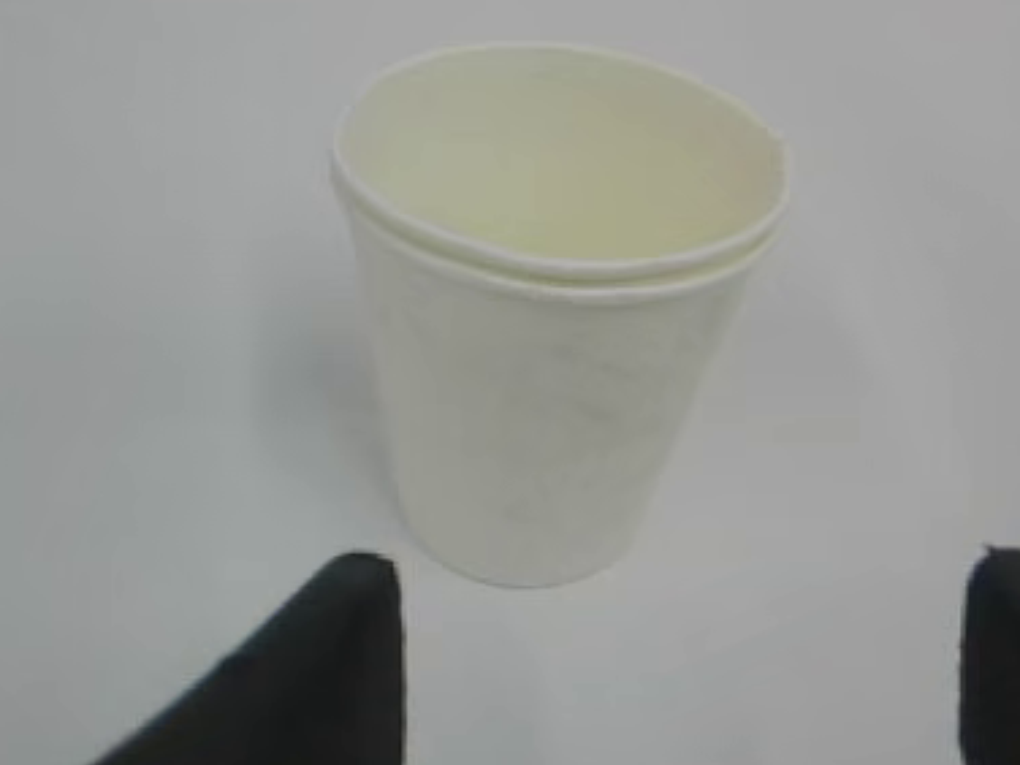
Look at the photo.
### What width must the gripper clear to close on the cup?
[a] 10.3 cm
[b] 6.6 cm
b

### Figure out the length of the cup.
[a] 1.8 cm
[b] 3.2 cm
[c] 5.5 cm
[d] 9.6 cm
d

